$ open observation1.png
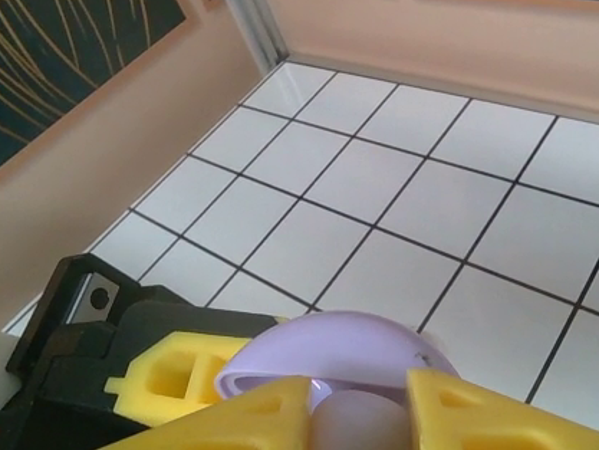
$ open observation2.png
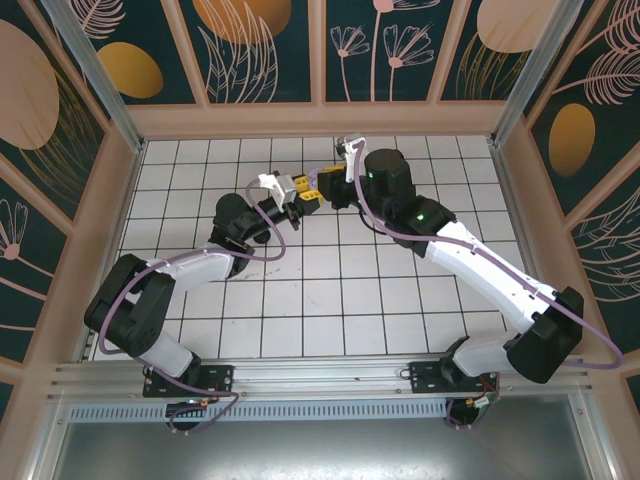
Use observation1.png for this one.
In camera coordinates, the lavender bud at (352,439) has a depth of 8.0cm.
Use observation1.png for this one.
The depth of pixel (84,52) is 67.8cm.
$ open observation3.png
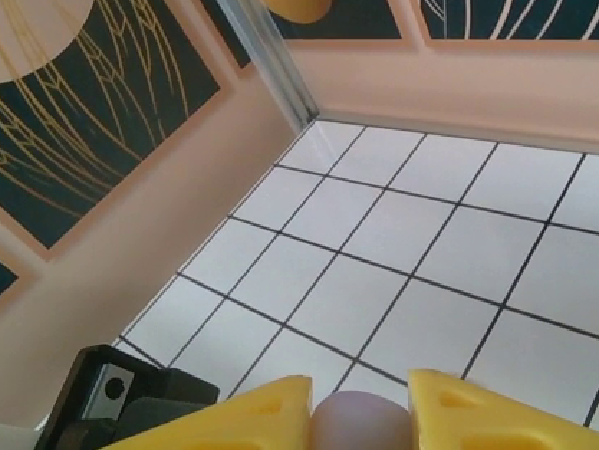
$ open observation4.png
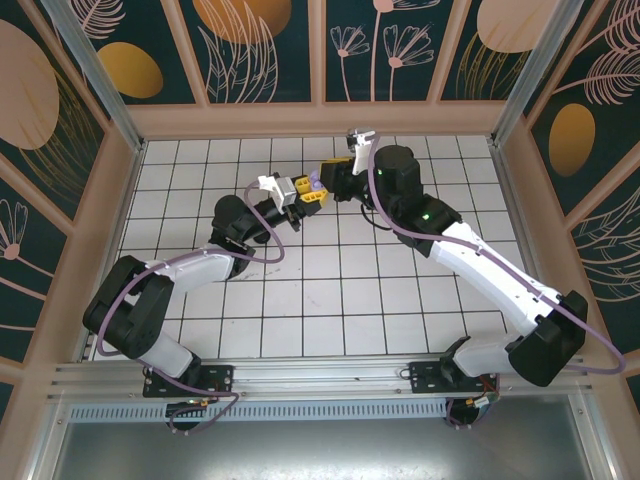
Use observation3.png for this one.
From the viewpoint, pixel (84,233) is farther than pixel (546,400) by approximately 29.9cm.
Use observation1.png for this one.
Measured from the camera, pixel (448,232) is 51.4cm away.
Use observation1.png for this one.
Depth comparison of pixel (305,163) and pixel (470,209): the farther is pixel (305,163).
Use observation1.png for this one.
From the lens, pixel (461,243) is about 50.0cm away.
